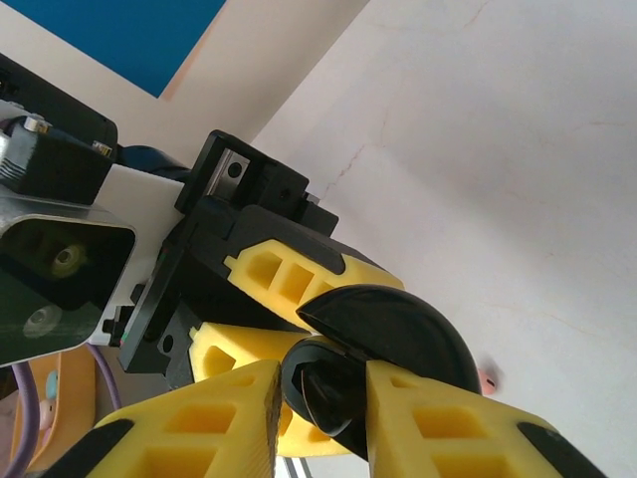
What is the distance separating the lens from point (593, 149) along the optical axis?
29.3 cm

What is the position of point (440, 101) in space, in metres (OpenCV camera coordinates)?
(0.128, -0.142, 0.402)

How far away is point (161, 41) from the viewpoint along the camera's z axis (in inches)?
20.85

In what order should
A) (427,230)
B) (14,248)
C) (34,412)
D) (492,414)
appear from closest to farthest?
(492,414), (14,248), (34,412), (427,230)

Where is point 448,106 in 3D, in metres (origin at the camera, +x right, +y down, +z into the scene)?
(0.133, -0.134, 0.393)

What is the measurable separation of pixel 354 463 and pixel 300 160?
0.353m

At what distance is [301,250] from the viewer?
4.41 inches

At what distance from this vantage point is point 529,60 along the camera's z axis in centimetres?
35.2

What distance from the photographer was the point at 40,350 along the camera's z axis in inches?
4.14

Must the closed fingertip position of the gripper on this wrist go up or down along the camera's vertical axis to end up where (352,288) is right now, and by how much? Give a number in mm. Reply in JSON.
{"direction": "up", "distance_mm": 22}

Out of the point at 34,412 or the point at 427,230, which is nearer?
the point at 34,412

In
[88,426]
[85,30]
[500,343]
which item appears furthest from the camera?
[88,426]

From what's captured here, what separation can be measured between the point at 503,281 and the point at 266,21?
1.613 feet

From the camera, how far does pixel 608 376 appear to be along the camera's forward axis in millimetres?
244

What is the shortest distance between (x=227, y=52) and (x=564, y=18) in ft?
1.406

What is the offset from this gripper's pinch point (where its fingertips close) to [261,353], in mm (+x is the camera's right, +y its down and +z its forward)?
(-18, 1, 24)

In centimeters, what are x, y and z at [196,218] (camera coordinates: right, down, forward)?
(-4.1, -0.7, 13.3)

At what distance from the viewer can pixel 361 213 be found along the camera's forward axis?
41.9cm

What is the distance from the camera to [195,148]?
0.654 m

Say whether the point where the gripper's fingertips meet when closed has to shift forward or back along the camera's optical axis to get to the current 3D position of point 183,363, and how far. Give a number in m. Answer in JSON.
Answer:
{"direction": "forward", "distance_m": 0.036}

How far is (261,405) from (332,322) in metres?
0.026

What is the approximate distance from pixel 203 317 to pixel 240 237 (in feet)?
0.100

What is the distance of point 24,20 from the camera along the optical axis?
1.515 ft

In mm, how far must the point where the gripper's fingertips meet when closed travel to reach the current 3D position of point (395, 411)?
30

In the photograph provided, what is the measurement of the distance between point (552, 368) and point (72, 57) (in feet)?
2.047

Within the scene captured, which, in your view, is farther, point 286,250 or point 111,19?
point 111,19

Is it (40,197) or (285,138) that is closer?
(40,197)
